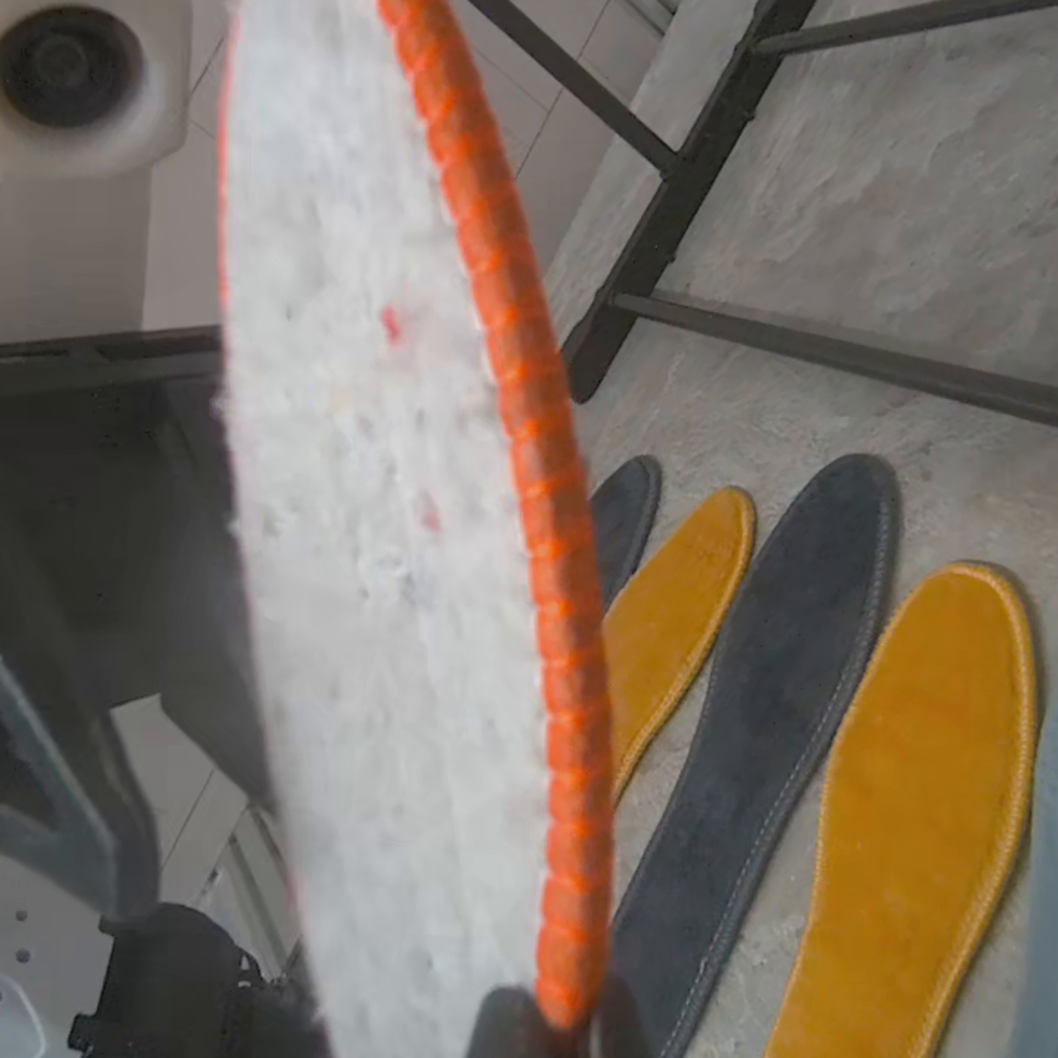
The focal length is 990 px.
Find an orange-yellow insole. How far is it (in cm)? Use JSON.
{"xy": [932, 762], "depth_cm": 34.6}
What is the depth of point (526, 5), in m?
0.87
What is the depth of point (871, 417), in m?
0.46
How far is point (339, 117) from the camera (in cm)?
10.5
